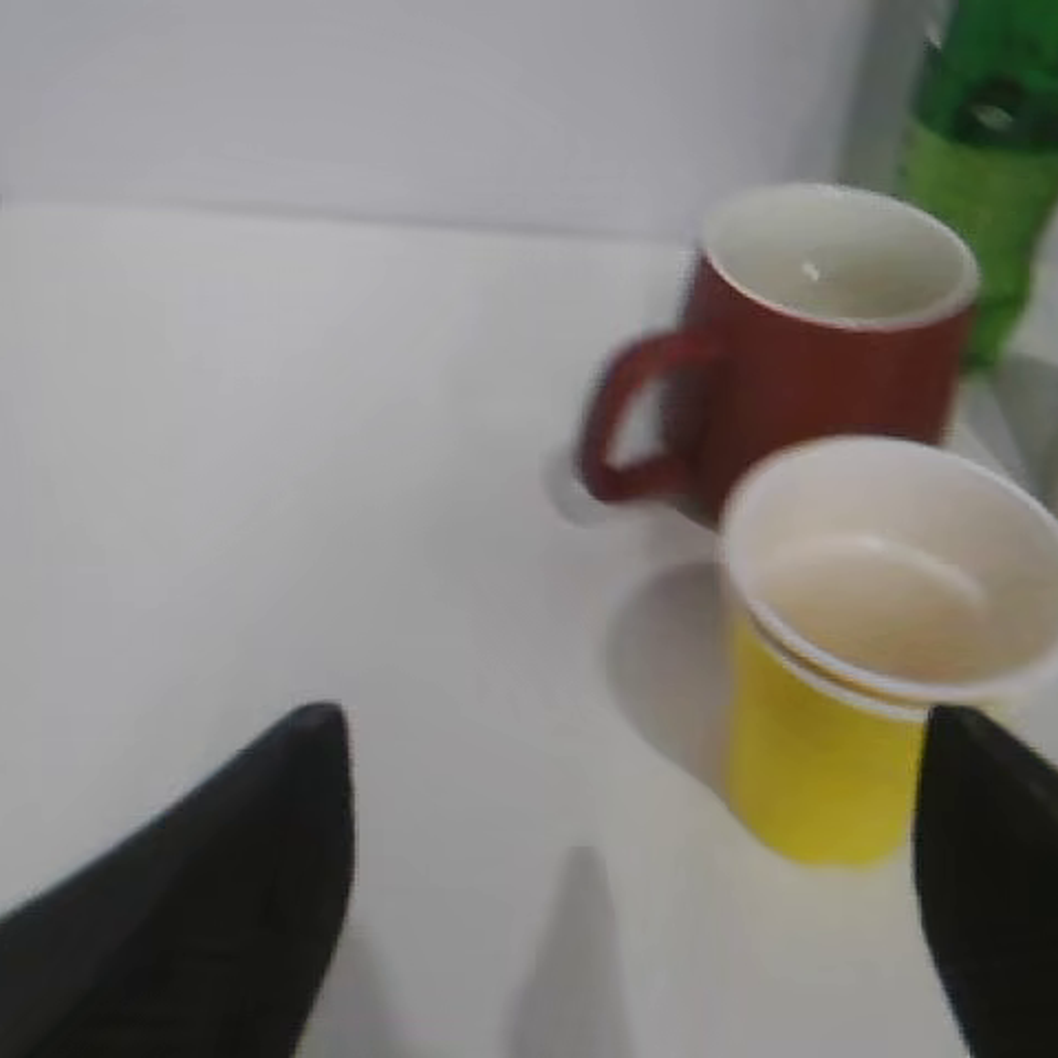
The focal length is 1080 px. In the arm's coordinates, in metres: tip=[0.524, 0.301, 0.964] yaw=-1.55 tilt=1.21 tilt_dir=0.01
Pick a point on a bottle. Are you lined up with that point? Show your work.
Bottle: at (1019, 71)
Going straight down, the gripper lands: below the image
Offset right in the image ≈ 0.118 m
Offset up in the image ≈ 0.260 m
Image right, in the arm's axes = (cos(yaw), sin(yaw)) = (cos(-1.55), sin(-1.55)) = (0.021, -1.000)
Image up, in the arm's axes = (-sin(yaw), cos(yaw)) = (1.000, 0.021)
Move = offset right × image right + offset up × image up = 0.118 × (0.021, -1.000) + 0.260 × (1.000, 0.021) = (0.262, -0.113) m
Goal = tip + move = (0.524, 0.301) + (0.262, -0.113) = (0.786, 0.188) m
Length of the move = √(0.262² + (-0.113)²) = 0.285 m
Lined up (within 0.02 m)? 0.285 ≥ 0.02, so no
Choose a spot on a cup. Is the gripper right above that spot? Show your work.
Cup: at (799, 358)
Going straight down, the gripper lands: below the image
Offset right in the image ≈ 0.052 m
Offset up in the image ≈ 0.175 m
Image right, in the arm's axes = (cos(yaw), sin(yaw)) = (cos(-1.55), sin(-1.55)) = (0.021, -1.000)
Image up, in the arm's axes = (-sin(yaw), cos(yaw)) = (1.000, 0.021)
Move = offset right × image right + offset up × image up = 0.052 × (0.021, -1.000) + 0.175 × (1.000, 0.021) = (0.176, -0.048) m
Goal = tip + move = (0.524, 0.301) + (0.176, -0.048) = (0.700, 0.253) m
Length of the move = √(0.176² + (-0.048)²) = 0.182 m
Lined up (within 0.02 m)? 0.182 ≥ 0.02, so no
